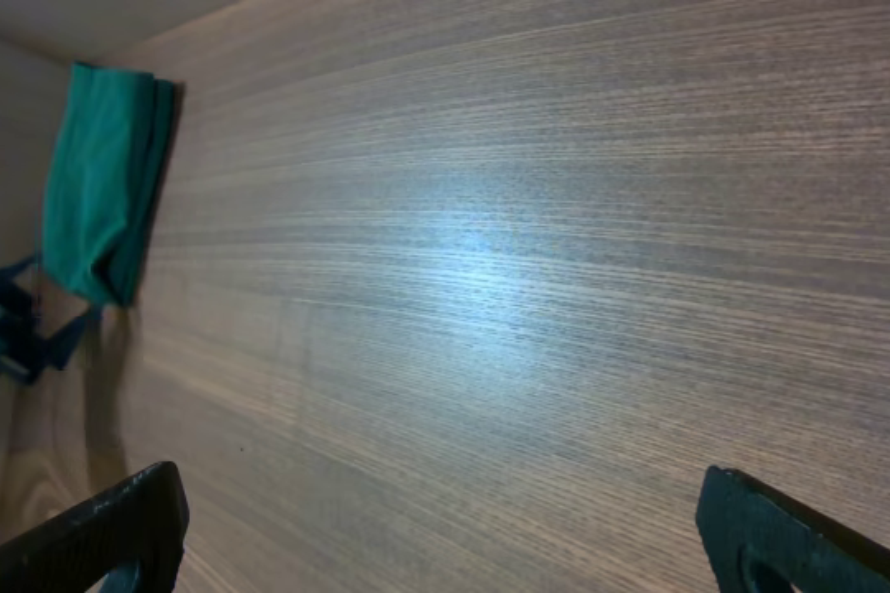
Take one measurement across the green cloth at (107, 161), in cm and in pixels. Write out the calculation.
Physical span ≈ 24.9 cm
Opposite edges: (79, 293), (127, 71)
Apparent span = √((127 - 79)² + (293 - 71)²) = 227 px
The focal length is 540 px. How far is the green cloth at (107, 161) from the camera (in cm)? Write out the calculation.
Depth = focal length × physical span / apparent span = 540 × 24.9 / 227 = 59.2 cm
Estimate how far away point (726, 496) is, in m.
0.087
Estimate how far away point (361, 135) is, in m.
0.390
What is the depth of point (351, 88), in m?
0.403
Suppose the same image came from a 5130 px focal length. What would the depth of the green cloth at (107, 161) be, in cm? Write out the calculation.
Depth = focal length × physical span / apparent span = 5130 × 24.9 / 227 = 562.7 cm
